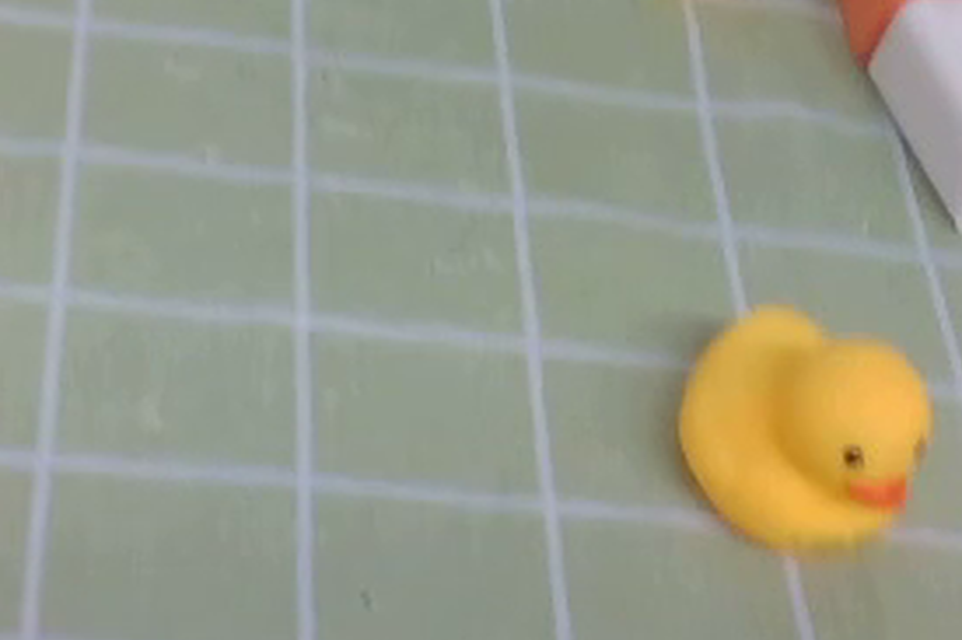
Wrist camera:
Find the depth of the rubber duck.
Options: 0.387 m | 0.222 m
0.387 m
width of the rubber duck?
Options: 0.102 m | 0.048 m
0.048 m
